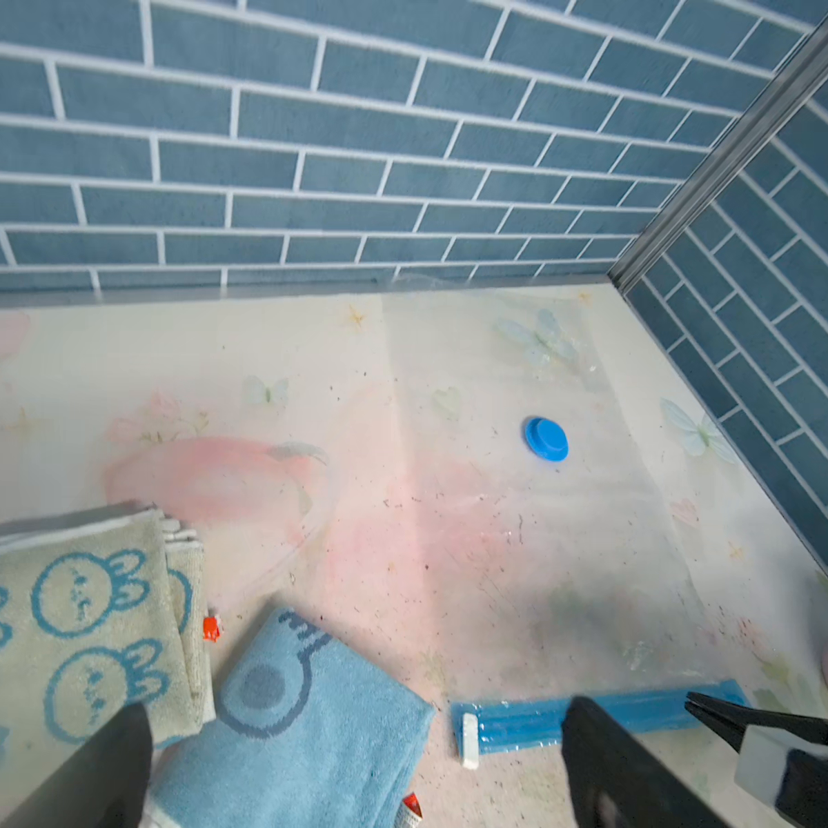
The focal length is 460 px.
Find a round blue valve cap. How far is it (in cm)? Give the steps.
Position in the image: (544, 435)
Opposite edges: (529, 421), (566, 458)
Span in pixels = sqrt((566 - 529)**2 + (458 - 421)**2) = 52 px
Real span ~ 5.3 cm
Distance from the camera = focal length * real span / span in pixels = 460 * 5.3 / 52 = 46.9 cm
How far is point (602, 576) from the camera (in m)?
0.45
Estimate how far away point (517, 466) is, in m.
0.48
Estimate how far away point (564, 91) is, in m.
0.46
